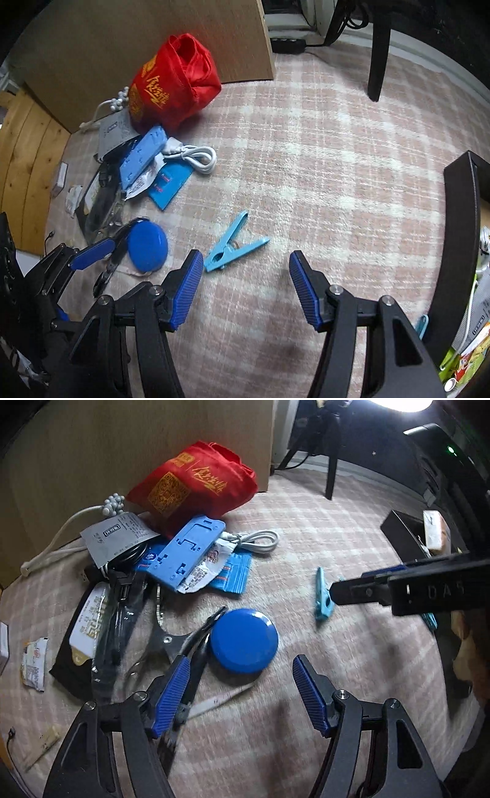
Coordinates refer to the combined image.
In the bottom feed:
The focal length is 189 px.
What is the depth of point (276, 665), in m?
0.136
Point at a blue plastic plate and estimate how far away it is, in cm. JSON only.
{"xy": [187, 549], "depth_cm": 14.5}
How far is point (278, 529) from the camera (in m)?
0.199
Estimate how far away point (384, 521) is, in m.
0.228
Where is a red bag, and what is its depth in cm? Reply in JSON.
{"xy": [196, 483], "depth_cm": 14.0}
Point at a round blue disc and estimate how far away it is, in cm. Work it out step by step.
Position in the image: (243, 640)
Edge pixels: (212, 627), (274, 655)
Apparent size = √((274 - 212)² + (655 - 627)²) = 68 px
Real size ≈ 4.8 cm
Distance from the camera = focal length × real size / apparent size = 189 × 4.8 / 68 = 13.3 cm
